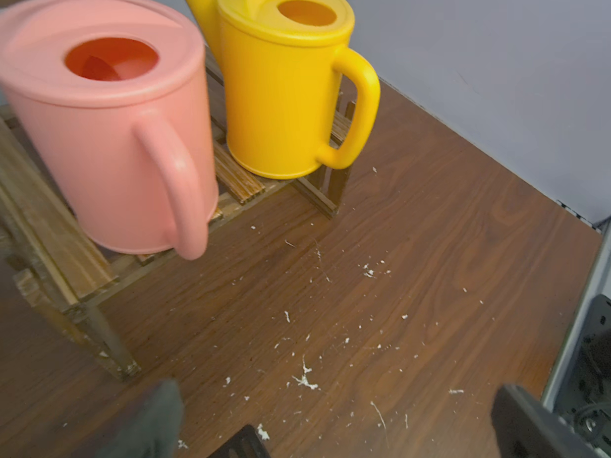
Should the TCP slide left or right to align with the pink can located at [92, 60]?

left

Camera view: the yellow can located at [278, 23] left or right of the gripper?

left

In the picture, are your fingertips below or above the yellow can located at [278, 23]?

Below

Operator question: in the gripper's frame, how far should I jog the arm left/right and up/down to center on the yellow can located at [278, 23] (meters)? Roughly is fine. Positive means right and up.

[-0.04, 0.08]

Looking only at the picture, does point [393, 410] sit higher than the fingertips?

No

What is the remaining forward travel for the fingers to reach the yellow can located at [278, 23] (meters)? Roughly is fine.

0.18

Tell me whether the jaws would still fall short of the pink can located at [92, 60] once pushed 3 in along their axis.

Yes

